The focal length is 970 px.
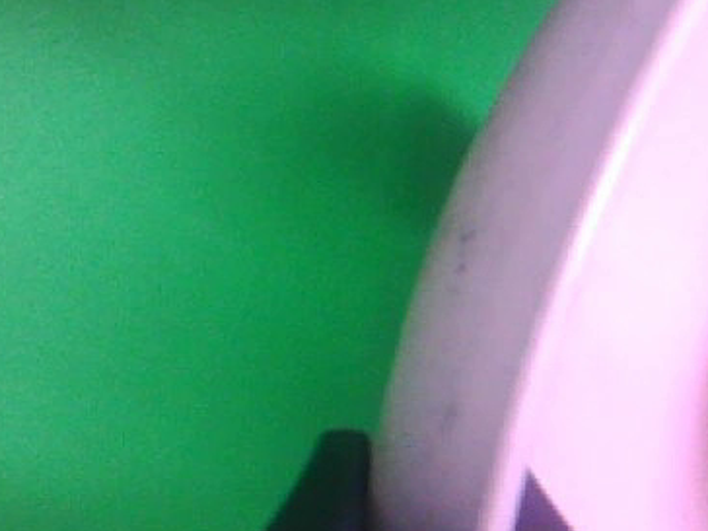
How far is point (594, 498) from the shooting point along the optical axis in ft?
0.451

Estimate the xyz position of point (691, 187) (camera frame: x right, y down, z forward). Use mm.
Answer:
(48, -11, 135)

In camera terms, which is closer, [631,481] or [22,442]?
[631,481]

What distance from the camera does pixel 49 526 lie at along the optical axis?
8.25 inches

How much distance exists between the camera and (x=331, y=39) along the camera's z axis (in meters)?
0.248

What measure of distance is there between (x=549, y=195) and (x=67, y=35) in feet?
0.478

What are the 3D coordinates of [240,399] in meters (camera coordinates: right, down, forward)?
(-0.028, 0.033, 0.239)

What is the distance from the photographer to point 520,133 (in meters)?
0.092

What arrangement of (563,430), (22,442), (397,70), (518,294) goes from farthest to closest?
(397,70)
(22,442)
(563,430)
(518,294)

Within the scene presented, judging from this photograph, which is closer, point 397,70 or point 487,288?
point 487,288

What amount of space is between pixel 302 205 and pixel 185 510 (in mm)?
79

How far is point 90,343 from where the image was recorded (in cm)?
21.2

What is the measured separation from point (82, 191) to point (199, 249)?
0.103 feet

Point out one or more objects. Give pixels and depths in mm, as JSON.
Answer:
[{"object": "pink plate", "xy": [644, 212], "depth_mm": 132}]

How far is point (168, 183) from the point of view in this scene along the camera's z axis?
0.221 metres

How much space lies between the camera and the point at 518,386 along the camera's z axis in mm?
80

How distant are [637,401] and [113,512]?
0.418 feet

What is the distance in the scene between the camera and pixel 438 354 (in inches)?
3.52
